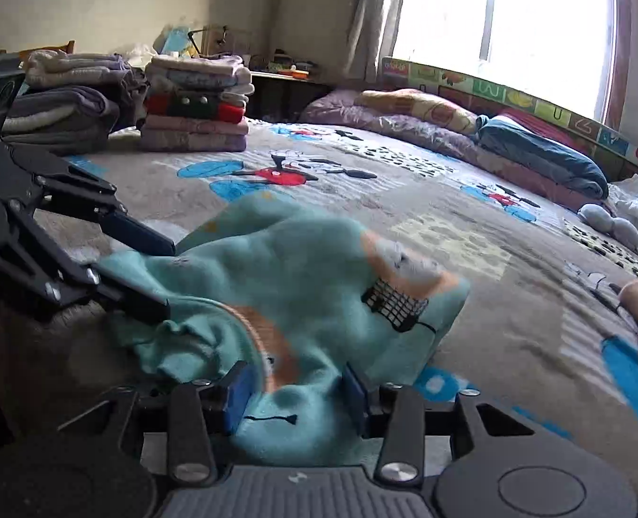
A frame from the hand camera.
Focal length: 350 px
### Is the blue folded cover near 541,152 at less than 2 m from the camera? True or false?
True.

### Is the light teal garment near 299,275 at less than 0.48 m from the camera? True or false?
True.

### Is the grey cartoon-print blanket near 441,213 at less than 1 m from the camera? True or false?
True.

### Is the point at 136,5 at less than 0.7 m from the camera? True or false?
False.

### Is the point at 567,390 at less than 0.5 m from the camera? True or false?
True.

